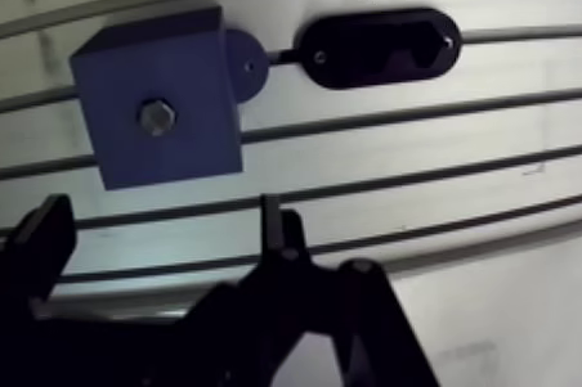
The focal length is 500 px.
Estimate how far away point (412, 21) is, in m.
0.28
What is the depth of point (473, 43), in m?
0.30
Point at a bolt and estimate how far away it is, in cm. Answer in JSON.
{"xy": [156, 117], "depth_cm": 23.6}
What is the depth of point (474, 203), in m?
0.36
